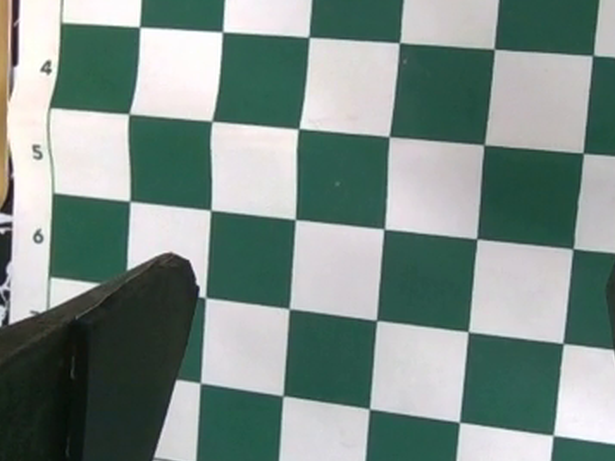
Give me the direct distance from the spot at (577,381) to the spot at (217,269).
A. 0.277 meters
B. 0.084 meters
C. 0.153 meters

C

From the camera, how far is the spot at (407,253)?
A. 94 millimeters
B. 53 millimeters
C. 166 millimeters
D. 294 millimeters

D

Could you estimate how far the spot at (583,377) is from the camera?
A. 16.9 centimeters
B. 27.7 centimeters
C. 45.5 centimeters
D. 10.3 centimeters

B

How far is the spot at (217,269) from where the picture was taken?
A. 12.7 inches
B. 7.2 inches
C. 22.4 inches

A

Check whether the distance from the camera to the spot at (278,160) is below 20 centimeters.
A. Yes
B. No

B

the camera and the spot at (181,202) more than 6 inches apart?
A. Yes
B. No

A

